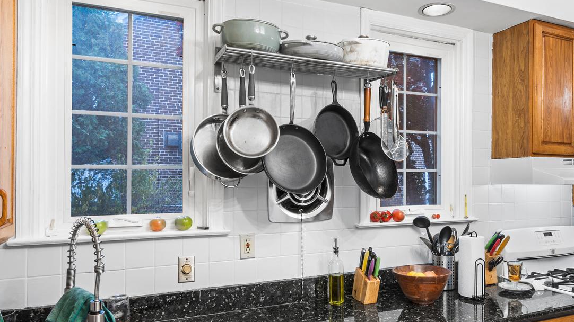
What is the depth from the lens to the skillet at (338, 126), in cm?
196.4
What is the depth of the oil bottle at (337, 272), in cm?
199.0
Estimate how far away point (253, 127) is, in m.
1.650
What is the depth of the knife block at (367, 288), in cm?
204.6
